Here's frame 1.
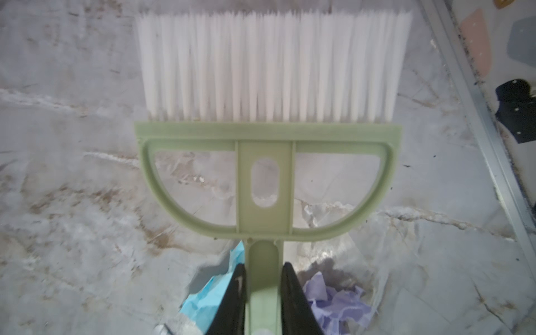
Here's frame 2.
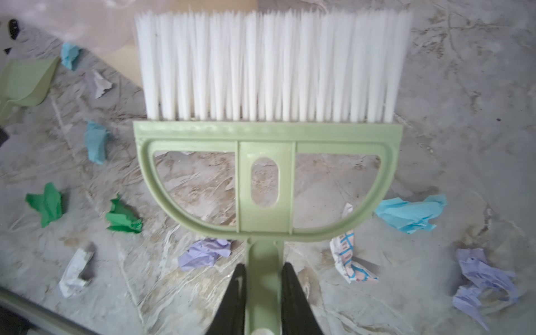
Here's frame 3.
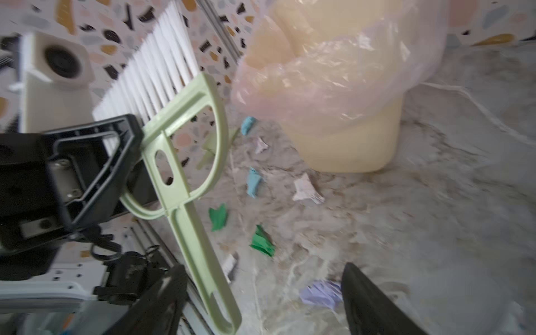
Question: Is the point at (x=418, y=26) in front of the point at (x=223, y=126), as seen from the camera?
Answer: No.

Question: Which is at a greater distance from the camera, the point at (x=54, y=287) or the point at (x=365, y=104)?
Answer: The point at (x=54, y=287).

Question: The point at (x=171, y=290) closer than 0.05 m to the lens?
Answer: No.

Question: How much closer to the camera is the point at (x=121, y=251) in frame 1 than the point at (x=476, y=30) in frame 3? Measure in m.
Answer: 0.230 m.

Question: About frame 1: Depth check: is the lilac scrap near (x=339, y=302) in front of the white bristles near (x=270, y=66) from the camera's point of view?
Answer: No.

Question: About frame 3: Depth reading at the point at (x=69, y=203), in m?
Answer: Around 0.125 m.

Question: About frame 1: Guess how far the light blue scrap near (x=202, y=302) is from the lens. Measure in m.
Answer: Around 0.162 m.

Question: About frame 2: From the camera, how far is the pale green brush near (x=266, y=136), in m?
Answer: Around 0.073 m.

